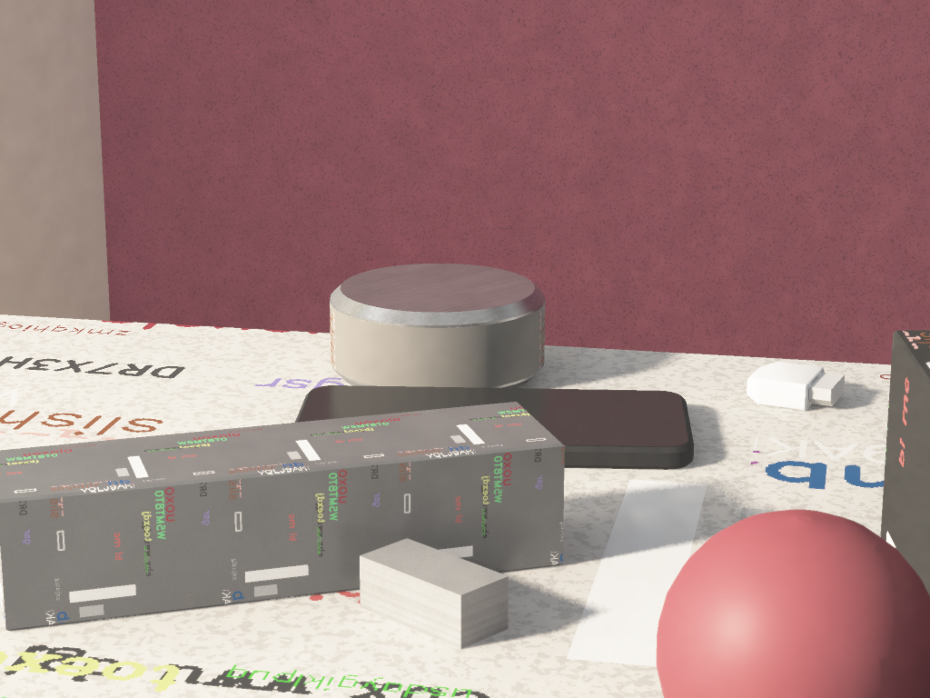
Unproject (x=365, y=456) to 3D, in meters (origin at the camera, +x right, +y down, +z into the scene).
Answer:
(-0.029, 0.031, 0.592)

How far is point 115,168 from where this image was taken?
3.806 meters

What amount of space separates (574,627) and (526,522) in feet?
0.151

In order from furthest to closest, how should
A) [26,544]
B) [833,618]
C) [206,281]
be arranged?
[206,281] > [26,544] > [833,618]

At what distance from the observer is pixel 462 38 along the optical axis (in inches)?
132.51

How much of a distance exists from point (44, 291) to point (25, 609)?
10.605 feet

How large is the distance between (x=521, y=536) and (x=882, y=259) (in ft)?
8.430

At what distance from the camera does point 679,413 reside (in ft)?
2.402

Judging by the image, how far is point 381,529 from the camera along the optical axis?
1.947 feet

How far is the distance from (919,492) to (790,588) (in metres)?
0.140

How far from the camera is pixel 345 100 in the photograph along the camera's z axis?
138.25 inches

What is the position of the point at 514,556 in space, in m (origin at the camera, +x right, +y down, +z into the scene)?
(0.015, 0.062, 0.609)

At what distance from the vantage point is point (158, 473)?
0.578 m

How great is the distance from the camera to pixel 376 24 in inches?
135.53

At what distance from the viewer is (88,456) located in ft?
1.942

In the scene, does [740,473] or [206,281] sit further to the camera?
[206,281]

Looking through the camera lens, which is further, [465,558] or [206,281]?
[206,281]
